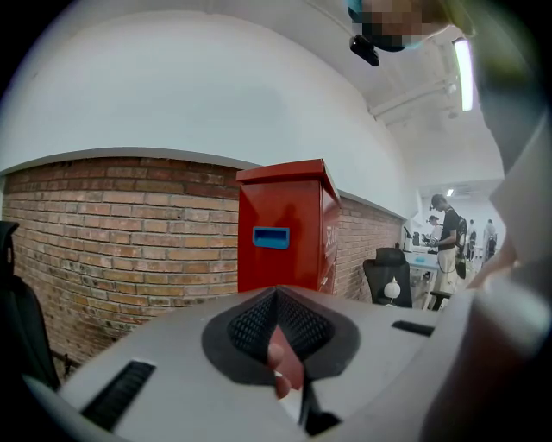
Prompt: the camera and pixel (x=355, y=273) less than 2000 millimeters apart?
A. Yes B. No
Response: A

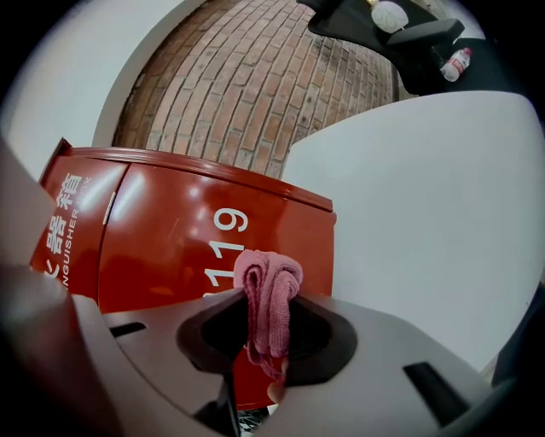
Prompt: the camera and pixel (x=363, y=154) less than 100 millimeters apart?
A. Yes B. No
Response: B

